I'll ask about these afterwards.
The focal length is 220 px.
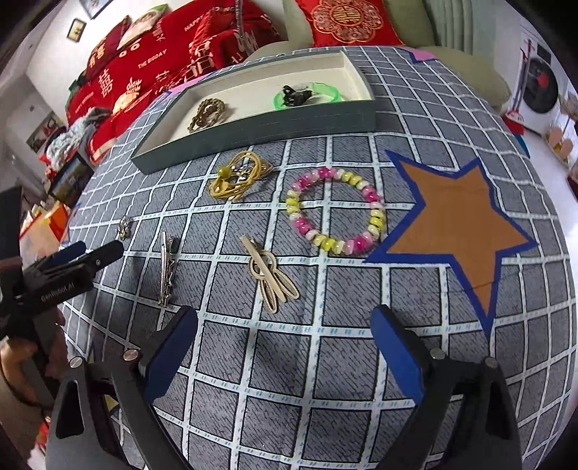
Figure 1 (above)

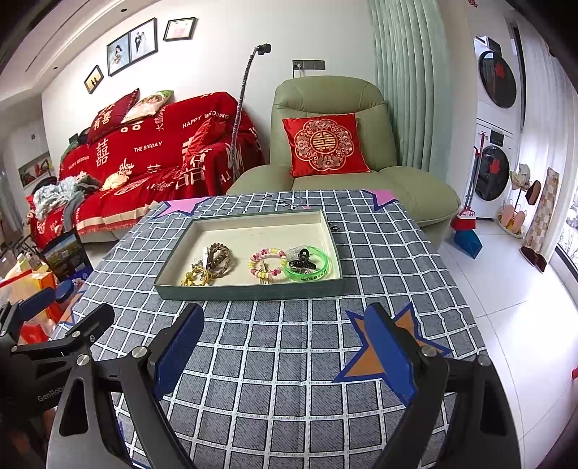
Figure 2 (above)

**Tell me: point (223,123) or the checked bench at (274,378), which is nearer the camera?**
The checked bench at (274,378)

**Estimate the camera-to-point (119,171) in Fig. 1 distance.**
29.8 cm

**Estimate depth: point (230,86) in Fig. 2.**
143.4 cm

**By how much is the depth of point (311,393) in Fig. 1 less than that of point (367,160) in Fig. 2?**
100.4 cm

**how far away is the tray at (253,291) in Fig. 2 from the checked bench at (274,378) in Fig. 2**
12.6 cm

